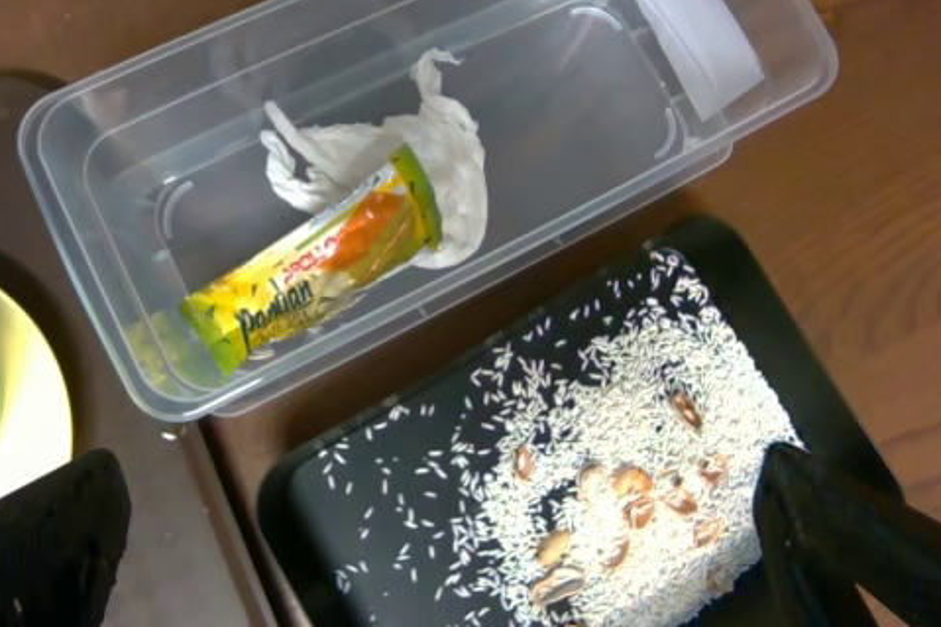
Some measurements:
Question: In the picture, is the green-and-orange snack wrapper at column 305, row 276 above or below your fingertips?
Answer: above

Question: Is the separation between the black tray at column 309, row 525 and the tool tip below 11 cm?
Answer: no

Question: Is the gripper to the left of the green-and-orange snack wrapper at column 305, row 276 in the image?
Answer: no

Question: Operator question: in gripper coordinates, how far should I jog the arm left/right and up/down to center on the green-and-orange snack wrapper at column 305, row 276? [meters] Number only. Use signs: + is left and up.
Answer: [0.061, -0.059]

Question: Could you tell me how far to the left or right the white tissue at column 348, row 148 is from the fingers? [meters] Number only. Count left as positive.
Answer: 0.042

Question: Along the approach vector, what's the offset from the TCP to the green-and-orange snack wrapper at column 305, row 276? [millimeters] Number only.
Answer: 206

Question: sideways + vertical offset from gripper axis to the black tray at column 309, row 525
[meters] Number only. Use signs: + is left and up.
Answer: [0.060, -0.175]

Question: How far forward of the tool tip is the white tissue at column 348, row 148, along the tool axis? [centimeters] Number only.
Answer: 24.4

